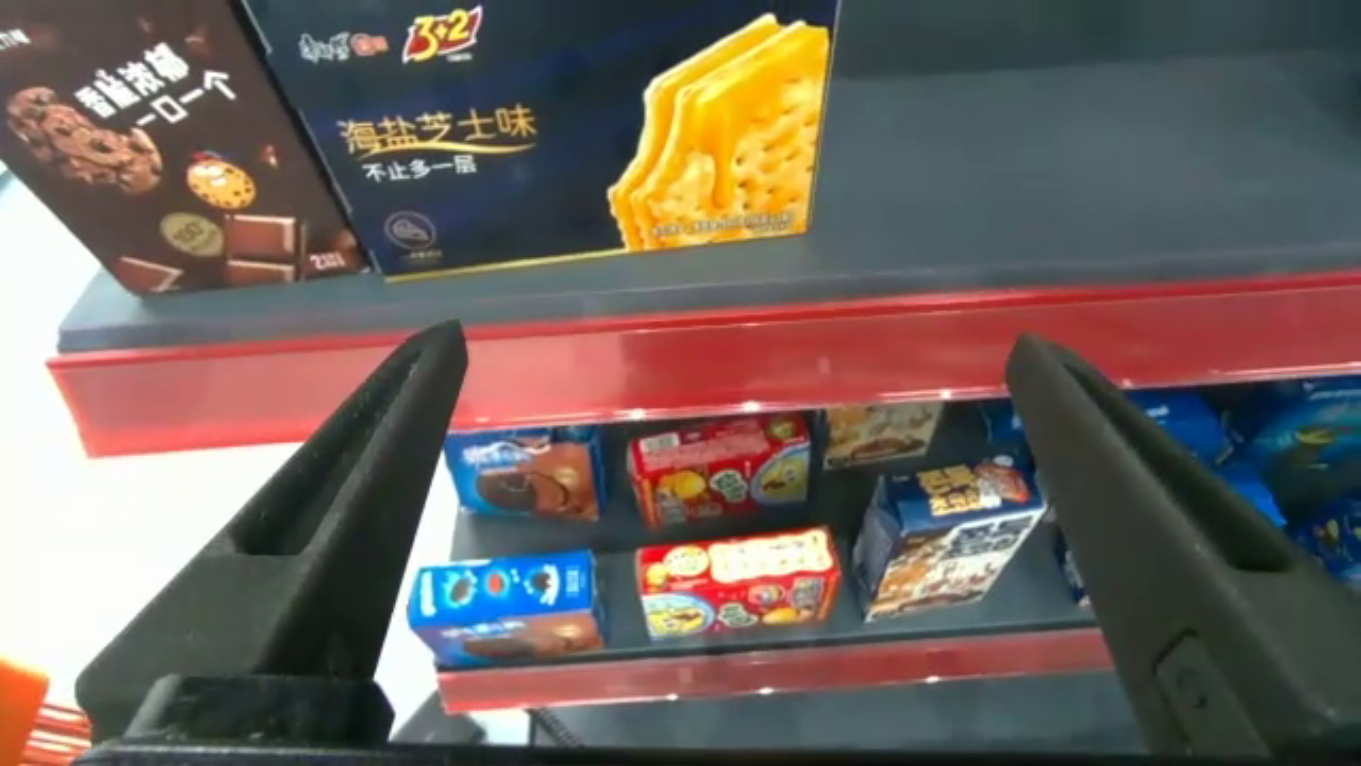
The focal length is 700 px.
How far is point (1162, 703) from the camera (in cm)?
8.6
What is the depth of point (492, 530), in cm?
63.1
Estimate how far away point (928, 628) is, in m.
0.556
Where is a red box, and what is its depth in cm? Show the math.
Location: (719, 586)
Endpoints: (641, 594), (839, 572)
Size in pixels = √((839 - 641)² + (594 - 572)²) = 199 px
Real size ≈ 14.8 cm
Distance from the camera = focal length × real size / size in pixels = 700 × 14.8 / 199 = 52.1 cm
